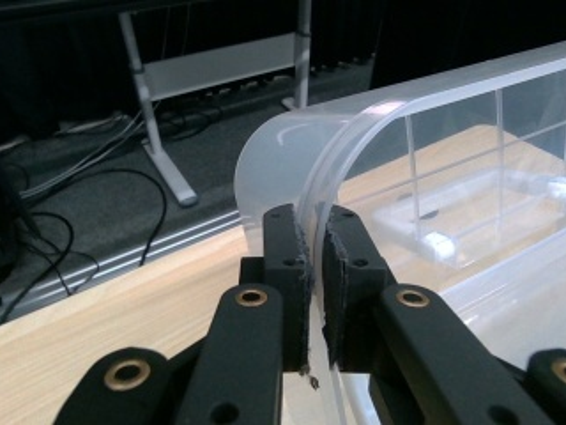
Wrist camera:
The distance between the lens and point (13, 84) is 1.6 metres.
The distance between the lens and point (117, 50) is 1.7 metres.
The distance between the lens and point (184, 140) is 1.8 metres.
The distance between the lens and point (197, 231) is 1.4 metres.
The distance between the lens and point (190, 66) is 1.5 metres.
